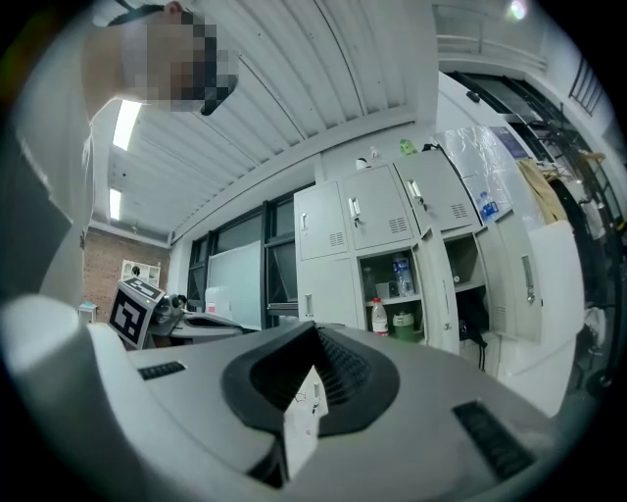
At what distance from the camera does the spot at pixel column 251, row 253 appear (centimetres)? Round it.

206 cm or so.

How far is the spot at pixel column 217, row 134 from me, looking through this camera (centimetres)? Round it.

Close to 120 cm.

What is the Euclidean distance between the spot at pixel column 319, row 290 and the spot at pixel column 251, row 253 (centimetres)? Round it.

Estimated: 167 cm.

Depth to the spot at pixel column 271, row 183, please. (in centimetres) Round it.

Maybe 179 cm.

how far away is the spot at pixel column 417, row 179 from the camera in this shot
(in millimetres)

It's 573 mm away.

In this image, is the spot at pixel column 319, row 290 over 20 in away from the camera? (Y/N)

Y

